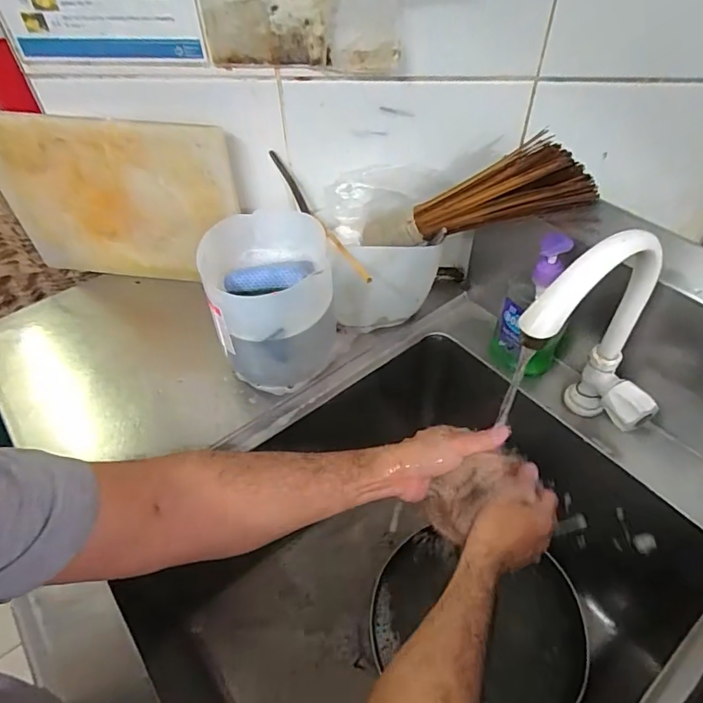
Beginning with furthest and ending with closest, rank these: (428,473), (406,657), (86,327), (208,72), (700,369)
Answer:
(86,327) > (208,72) > (700,369) > (428,473) > (406,657)

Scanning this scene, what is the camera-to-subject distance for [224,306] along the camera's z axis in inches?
21.06

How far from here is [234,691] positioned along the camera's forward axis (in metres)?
0.680

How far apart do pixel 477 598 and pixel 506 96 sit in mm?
549

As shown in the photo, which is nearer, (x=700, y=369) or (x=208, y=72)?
(x=700, y=369)

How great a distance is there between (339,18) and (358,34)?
0.085ft

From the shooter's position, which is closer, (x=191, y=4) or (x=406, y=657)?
(x=406, y=657)

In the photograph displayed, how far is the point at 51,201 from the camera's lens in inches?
28.36

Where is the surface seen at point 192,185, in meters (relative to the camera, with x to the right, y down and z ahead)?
(-0.210, -0.220, 0.660)

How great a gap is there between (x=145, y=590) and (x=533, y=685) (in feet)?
1.858

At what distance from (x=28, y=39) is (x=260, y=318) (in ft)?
1.379

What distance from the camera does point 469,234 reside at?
2.402ft

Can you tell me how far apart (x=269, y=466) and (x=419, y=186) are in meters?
0.428

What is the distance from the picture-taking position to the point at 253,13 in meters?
0.538

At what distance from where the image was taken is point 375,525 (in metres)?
0.840

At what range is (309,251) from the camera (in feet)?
2.104

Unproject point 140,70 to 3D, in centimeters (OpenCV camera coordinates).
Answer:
(-24.7, -33.0, 59.0)

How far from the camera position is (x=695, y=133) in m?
0.603

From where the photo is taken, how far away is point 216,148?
62.1 centimetres

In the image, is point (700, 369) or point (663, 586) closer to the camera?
point (700, 369)

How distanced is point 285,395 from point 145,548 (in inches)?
11.99

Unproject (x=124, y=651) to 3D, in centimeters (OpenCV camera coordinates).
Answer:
(-21.2, 28.1, 45.7)

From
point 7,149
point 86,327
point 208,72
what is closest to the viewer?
point 208,72
